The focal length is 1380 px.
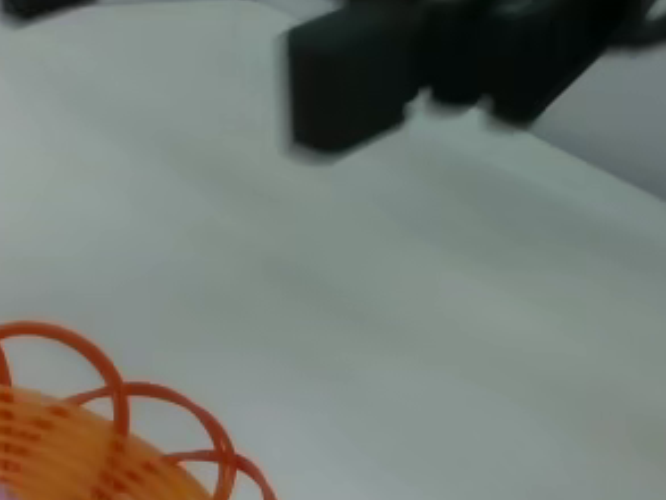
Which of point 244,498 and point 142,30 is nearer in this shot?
point 244,498

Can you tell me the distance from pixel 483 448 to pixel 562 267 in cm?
21.5

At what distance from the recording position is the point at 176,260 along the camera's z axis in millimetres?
508

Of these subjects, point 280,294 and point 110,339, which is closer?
point 110,339

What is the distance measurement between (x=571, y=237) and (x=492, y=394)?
22.1cm

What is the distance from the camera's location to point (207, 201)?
569mm

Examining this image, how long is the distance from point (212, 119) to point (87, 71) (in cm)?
6.4

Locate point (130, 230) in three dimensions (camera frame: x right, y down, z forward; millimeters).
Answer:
(-76, -7, 515)

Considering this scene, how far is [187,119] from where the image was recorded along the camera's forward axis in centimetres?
65.4

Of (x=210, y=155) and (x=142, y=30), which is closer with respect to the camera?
(x=210, y=155)

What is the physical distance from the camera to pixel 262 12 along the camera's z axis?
892 millimetres

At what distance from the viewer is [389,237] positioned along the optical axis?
2.002ft

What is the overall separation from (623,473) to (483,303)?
4.57 inches

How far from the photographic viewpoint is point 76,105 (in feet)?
2.014

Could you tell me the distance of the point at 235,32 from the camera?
2.710 feet

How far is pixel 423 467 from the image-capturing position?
1.438 ft

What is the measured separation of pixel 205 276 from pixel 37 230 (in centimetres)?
6.3

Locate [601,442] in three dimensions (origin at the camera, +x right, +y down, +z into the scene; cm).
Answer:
(9.6, 6.9, 50.5)

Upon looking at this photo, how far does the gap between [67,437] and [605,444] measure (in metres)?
0.239

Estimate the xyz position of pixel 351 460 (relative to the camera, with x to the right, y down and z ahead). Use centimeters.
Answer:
(0.6, 6.5, 42.6)

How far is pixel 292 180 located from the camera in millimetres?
630

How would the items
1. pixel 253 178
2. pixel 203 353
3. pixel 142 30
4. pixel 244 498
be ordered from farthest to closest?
pixel 142 30 → pixel 253 178 → pixel 203 353 → pixel 244 498

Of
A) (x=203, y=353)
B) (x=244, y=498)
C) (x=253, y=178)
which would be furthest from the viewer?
(x=253, y=178)
